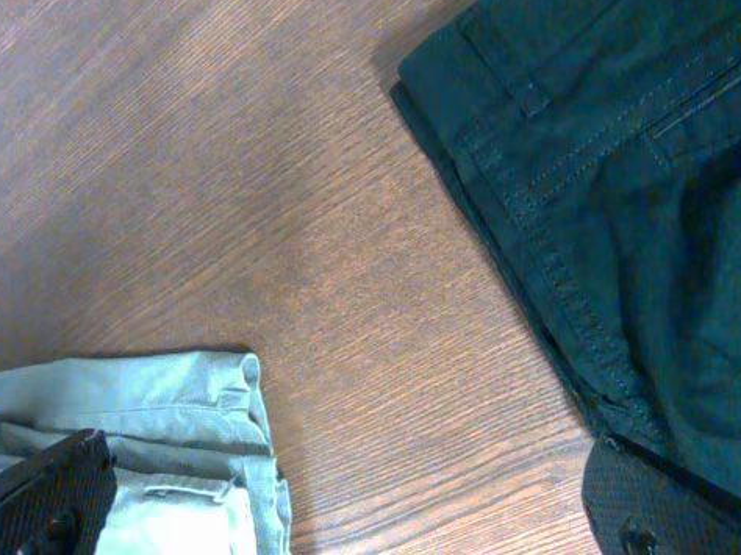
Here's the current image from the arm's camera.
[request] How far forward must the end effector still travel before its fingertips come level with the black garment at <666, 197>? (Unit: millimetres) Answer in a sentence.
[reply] It's 129 mm.
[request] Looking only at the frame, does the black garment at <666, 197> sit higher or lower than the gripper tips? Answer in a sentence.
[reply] In the frame, the black garment at <666, 197> appears higher than the gripper tips.
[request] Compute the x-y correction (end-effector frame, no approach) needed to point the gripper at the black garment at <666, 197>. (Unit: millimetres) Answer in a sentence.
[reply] Jog 129 mm right and 13 mm up.
